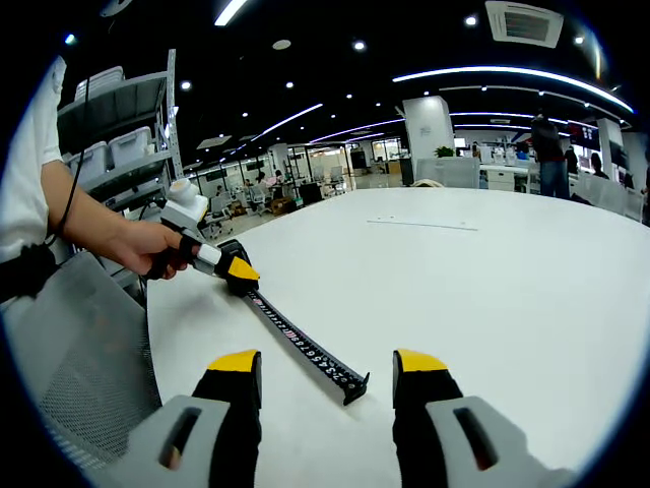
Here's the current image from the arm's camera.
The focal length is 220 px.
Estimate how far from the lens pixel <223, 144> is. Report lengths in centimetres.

482.9

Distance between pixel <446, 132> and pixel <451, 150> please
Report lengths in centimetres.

199.6

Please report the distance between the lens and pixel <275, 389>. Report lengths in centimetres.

16.1

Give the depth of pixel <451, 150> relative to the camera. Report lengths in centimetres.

270.4

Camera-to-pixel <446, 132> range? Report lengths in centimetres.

398.4

